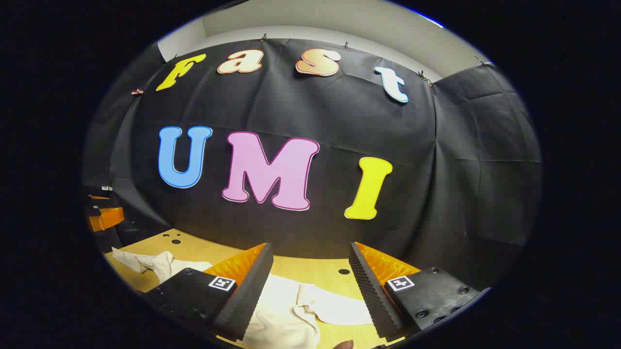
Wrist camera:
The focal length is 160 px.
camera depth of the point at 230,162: 22.3 in
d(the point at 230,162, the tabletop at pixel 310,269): 25.2 in
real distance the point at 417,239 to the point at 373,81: 36.9 in
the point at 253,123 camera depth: 21.9 in
